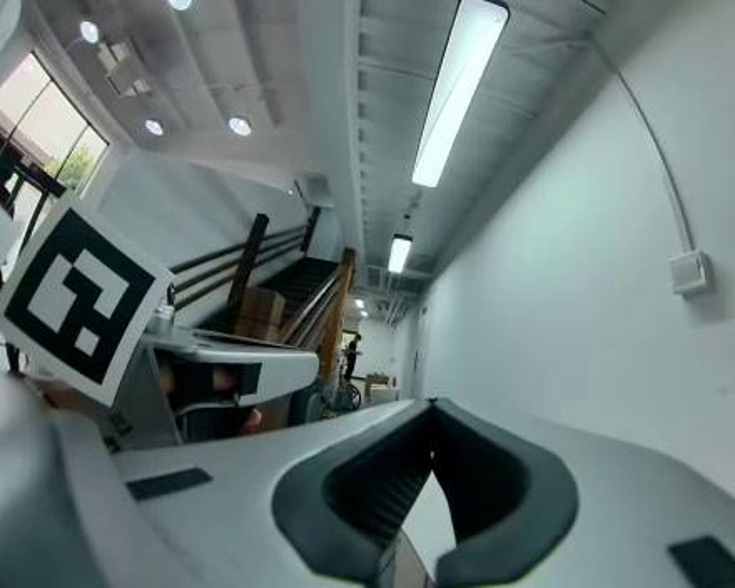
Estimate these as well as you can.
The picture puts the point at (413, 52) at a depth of 1.01 m.
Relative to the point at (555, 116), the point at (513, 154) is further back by 0.51 m.
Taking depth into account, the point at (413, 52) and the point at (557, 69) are 0.80 m apart.
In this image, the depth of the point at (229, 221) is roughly 2.99 m.
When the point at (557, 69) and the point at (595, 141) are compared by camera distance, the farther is the point at (557, 69).
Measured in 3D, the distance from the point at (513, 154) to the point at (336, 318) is 2.59 m.
